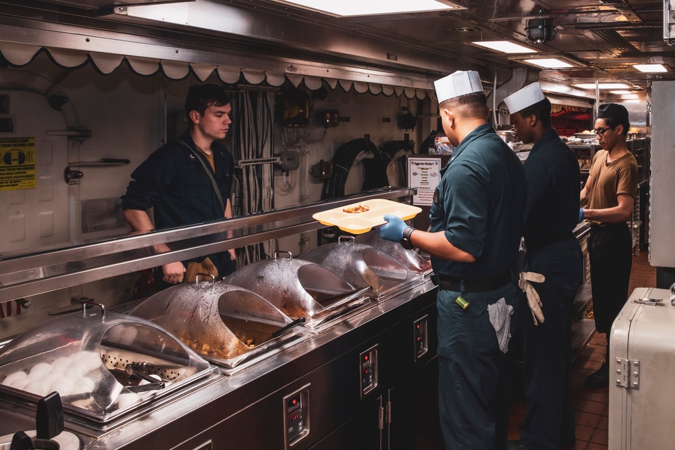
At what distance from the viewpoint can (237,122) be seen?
5.41 metres

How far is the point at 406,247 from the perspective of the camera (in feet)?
8.95

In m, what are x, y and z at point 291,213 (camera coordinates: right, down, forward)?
(-0.23, -0.06, 3.04)

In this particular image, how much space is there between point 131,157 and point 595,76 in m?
6.26

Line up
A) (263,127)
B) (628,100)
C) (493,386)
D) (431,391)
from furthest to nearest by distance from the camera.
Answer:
1. (628,100)
2. (263,127)
3. (431,391)
4. (493,386)

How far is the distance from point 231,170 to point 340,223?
60.0 inches

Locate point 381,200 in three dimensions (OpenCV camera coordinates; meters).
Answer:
(0.23, -0.13, 3.26)

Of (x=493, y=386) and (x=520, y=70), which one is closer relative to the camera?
(x=493, y=386)

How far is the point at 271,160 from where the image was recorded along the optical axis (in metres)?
5.73

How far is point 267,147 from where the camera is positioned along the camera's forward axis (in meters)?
5.75

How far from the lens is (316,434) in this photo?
2412 mm

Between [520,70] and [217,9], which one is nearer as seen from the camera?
[217,9]

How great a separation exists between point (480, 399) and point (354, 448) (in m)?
0.58

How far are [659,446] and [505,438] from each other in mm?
766

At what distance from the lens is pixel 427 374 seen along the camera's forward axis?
10.7 feet

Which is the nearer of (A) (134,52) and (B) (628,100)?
(A) (134,52)

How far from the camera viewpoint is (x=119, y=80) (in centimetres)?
441

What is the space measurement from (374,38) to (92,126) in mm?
2038

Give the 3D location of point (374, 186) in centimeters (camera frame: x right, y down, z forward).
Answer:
(45, -46, 741)

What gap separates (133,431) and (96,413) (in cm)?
13

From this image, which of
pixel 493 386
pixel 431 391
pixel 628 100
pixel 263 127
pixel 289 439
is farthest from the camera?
pixel 628 100

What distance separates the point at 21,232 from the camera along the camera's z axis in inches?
155

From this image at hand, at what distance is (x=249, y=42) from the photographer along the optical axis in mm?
3543
